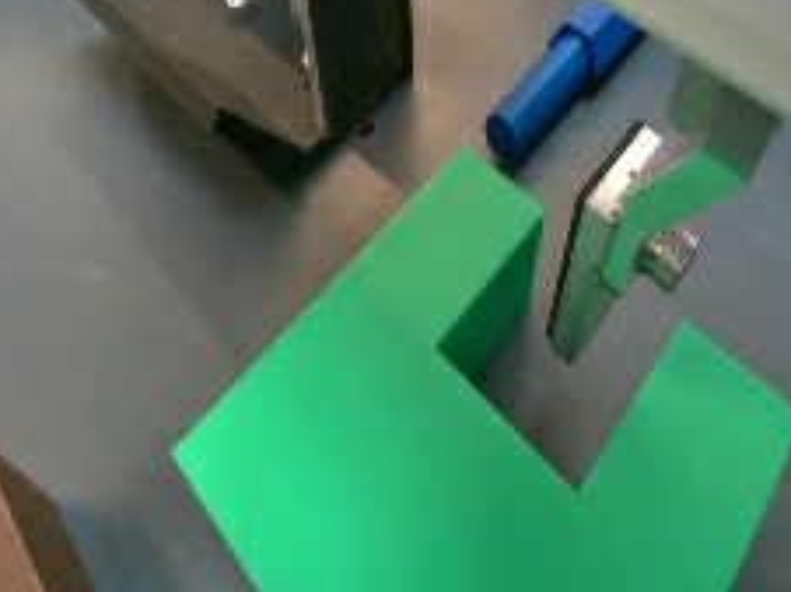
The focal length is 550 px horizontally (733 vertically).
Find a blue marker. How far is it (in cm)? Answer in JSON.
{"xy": [593, 36], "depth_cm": 19.9}
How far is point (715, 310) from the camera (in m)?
0.17
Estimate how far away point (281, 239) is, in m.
0.19
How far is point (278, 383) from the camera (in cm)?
12.7
